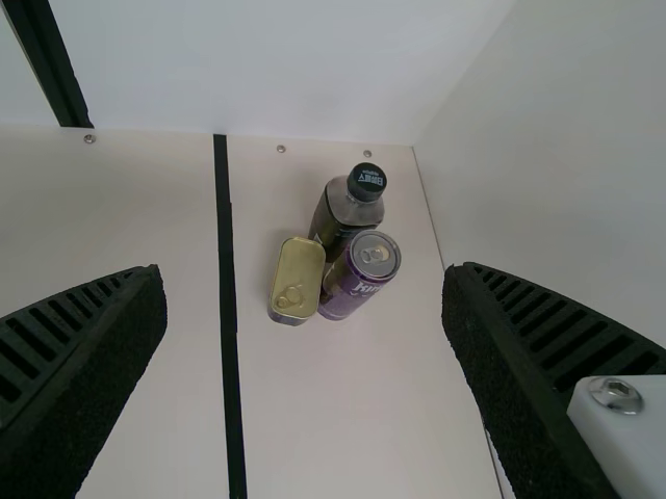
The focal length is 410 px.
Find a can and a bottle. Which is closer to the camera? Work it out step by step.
Can: at (368, 262), depth ≈ 40.0 cm
Bottle: at (350, 208), depth ≈ 44.7 cm
Depths: 40.0 < 44.7
Answer: can
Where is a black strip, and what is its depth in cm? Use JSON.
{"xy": [31, 18], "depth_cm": 40.5}
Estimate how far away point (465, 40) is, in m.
0.509
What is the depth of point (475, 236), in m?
0.546
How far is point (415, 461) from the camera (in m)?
0.480
